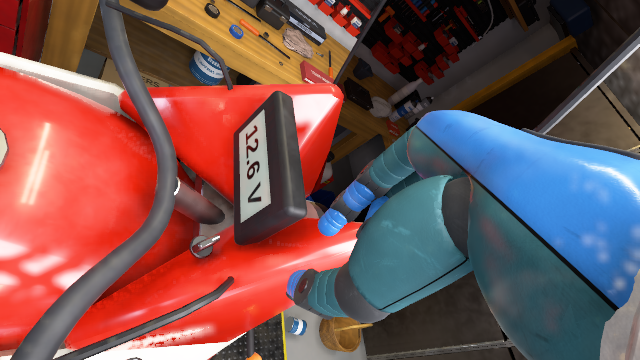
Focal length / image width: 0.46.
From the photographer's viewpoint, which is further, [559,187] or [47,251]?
[47,251]

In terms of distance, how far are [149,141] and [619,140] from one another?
6.744 feet

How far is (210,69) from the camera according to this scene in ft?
5.738

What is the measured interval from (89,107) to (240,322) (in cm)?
34.9

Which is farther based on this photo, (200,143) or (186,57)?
(186,57)

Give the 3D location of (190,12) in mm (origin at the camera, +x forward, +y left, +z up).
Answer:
(1177, 497, 643)

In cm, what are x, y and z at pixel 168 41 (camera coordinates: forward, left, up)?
(178.4, 88.1, 80.5)

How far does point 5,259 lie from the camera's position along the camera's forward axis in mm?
283

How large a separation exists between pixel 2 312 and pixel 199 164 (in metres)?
0.261

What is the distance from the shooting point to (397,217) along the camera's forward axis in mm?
87

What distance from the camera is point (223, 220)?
487 mm

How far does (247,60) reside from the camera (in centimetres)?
138.7

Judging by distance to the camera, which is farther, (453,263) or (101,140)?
(101,140)

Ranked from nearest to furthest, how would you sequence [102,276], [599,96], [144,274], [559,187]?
[559,187] < [102,276] < [144,274] < [599,96]

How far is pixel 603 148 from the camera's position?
0.219ft

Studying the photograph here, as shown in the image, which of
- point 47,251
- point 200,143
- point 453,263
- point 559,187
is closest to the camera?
point 559,187

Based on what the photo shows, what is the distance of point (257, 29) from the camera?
1.458m

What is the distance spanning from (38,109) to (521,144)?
1.542 ft

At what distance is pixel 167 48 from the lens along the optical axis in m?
1.755

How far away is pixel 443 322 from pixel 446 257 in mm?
2173

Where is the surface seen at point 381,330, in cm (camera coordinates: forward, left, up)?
(222.1, -44.5, -108.9)

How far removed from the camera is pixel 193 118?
444 mm

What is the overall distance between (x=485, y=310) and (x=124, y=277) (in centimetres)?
195.5
